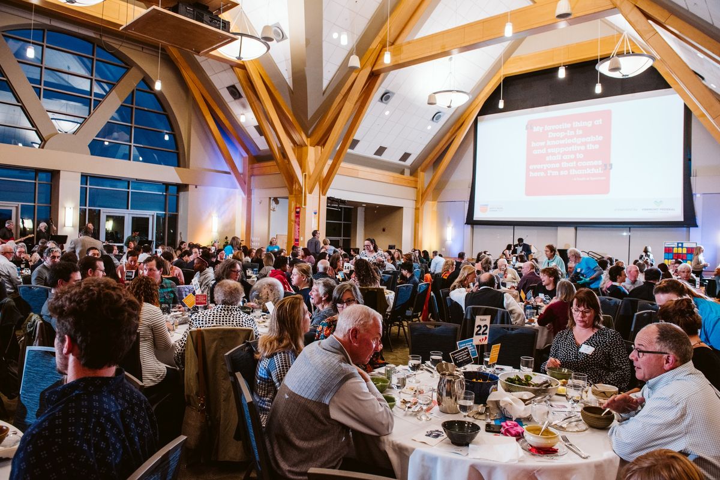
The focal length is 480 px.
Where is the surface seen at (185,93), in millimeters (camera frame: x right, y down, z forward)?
(-5278, -4436, 14336)

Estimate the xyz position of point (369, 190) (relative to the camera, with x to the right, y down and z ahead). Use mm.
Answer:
(329, -1633, 15766)

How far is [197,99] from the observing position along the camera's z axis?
1371 cm

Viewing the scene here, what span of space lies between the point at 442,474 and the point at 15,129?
13.2m

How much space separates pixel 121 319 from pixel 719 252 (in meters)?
14.6

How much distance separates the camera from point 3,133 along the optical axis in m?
11.1

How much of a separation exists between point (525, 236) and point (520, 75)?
17.0 ft

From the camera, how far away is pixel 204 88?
13.4 metres

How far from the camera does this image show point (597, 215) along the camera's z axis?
13.6 m

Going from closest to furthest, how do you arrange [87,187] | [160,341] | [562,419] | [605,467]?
[605,467] < [562,419] < [160,341] < [87,187]

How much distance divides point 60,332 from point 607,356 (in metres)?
2.98

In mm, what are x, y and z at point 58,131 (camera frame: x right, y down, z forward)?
(-7546, -2718, 11891)

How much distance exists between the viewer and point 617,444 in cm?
187

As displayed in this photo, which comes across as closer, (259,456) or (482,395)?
(259,456)

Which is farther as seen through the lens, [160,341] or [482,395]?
[160,341]

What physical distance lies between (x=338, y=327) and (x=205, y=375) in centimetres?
139

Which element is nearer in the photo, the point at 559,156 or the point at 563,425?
the point at 563,425

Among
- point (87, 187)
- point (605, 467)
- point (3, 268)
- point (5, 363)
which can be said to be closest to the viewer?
point (605, 467)

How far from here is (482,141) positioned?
1598 cm

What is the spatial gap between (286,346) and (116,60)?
44.2ft

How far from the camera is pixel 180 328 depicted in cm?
414

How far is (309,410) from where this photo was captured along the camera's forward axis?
193cm

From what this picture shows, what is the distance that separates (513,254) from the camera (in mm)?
14453
